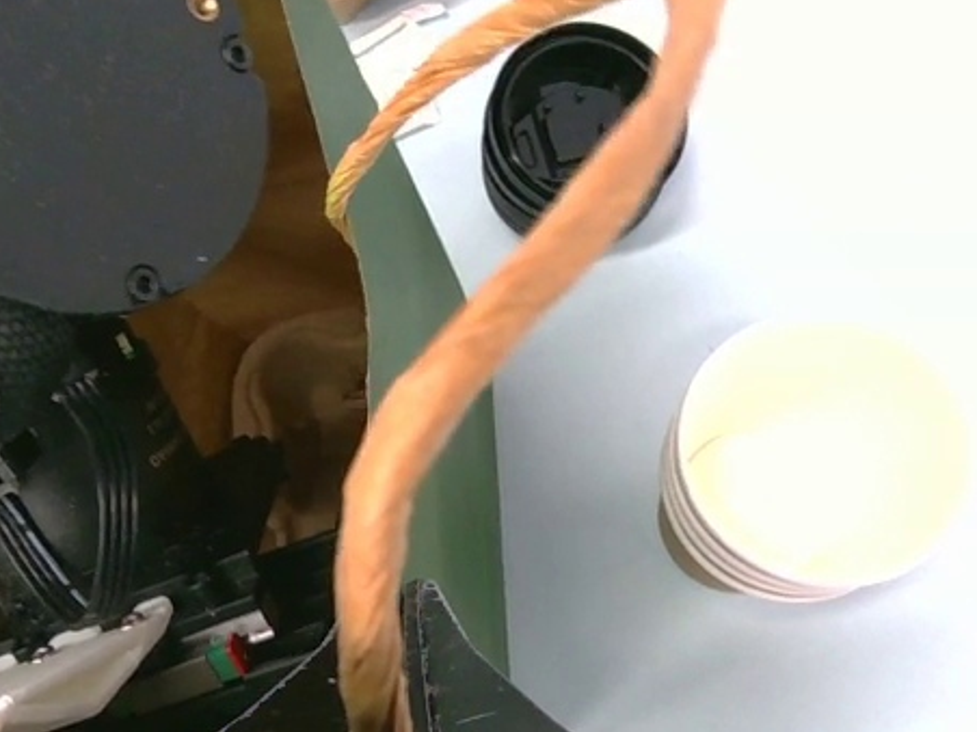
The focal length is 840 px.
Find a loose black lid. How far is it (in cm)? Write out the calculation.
Pixel: (580, 115)
Opposite edges: (484, 184), (615, 26)
Apparent size = √((615 − 484)² + (184 − 26)²) = 205 px
True size ≈ 9.1 cm
Depth = focal length × true size / apparent size = 840 × 9.1 / 205 = 37.3 cm
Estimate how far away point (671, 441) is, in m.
0.28
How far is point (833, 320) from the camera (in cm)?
26.7
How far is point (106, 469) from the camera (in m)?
0.18
